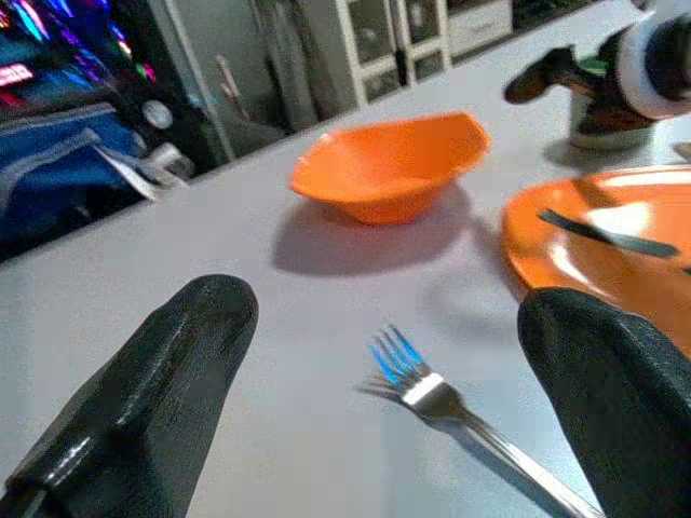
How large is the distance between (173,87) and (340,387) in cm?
95.3

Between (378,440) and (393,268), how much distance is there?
0.509 feet

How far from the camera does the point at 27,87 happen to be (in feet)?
3.200

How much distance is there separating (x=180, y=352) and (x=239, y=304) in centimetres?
2.3

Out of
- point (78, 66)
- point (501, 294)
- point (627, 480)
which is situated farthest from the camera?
point (78, 66)

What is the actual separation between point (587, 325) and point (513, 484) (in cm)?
15.8

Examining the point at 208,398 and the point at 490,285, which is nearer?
the point at 208,398

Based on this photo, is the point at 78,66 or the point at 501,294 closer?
the point at 501,294

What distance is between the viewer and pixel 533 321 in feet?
0.312

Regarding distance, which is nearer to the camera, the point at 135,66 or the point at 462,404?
the point at 462,404

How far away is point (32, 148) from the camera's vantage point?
0.613 metres

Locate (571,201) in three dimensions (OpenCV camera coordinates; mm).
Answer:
(187, -48, 369)

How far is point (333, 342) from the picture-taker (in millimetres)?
302

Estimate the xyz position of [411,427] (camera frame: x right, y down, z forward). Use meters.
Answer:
(0.033, 0.091, 0.235)

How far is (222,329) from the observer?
82mm

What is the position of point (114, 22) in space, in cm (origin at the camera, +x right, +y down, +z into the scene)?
(-54.3, -54.5, 100.2)

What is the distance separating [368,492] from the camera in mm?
212

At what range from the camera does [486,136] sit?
15.68 inches

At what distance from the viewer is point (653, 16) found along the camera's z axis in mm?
252

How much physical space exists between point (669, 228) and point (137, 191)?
2.186 feet

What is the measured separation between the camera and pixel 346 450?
0.233 metres

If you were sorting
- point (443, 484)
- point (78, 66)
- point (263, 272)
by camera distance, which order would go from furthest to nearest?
point (78, 66) → point (263, 272) → point (443, 484)

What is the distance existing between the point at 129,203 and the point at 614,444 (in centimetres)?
74.1
